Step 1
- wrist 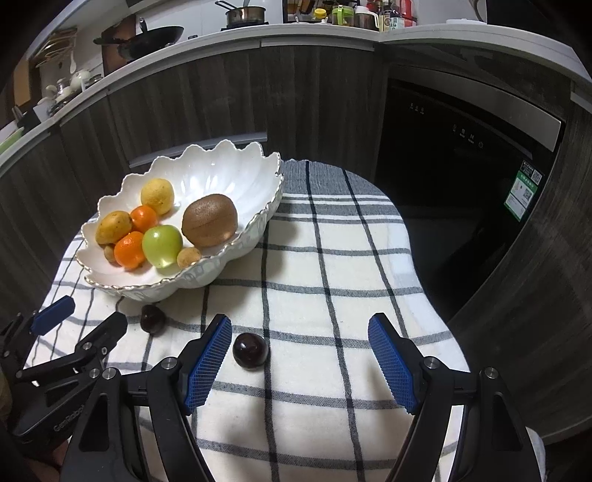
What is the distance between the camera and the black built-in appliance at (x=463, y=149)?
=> 31.7 centimeters.
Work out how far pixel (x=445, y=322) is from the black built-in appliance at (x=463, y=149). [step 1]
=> 38.0 centimeters.
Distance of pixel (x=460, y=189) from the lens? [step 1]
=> 35.6 centimeters.
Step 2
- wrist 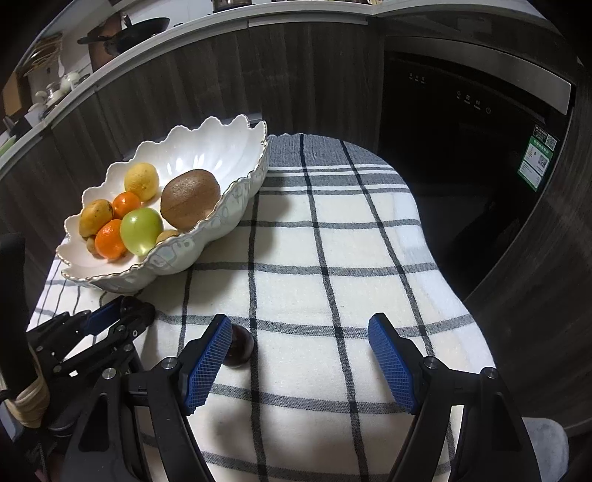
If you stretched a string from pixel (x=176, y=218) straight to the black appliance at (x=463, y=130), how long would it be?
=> 46.8 centimeters.
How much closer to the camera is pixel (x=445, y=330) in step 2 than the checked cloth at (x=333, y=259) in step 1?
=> 10.3 centimeters.
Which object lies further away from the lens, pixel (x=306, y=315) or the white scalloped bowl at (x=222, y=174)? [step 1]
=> The white scalloped bowl at (x=222, y=174).
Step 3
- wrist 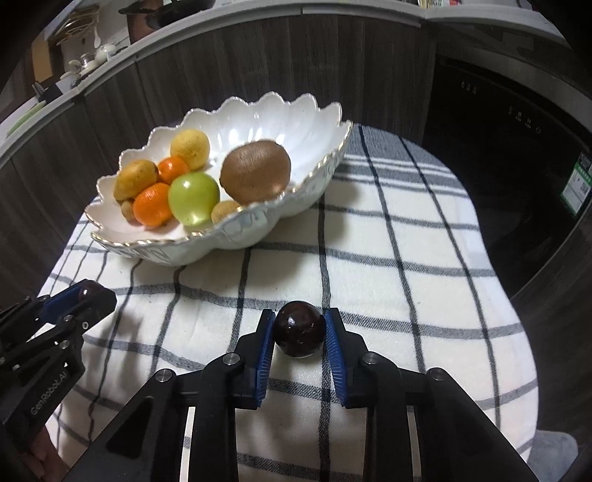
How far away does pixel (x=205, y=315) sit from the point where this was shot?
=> 15.0 centimeters.
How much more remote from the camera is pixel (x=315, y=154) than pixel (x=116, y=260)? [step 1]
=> 55.2 centimeters.
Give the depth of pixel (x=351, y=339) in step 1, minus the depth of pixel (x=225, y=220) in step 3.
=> 7.0 centimeters.
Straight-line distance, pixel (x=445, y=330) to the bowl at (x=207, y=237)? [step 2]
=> 19.0 centimeters.
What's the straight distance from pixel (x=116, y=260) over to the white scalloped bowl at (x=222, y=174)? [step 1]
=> 20.1 centimeters.
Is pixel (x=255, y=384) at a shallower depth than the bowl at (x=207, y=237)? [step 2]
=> Yes.
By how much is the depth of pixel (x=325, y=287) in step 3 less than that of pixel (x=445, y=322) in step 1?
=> 28.1 centimeters.
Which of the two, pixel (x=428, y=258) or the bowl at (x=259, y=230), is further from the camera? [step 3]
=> Pixel (x=428, y=258).
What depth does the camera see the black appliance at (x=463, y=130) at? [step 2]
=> 29.2 centimeters.
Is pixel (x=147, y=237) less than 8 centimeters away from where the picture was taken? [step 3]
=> No.
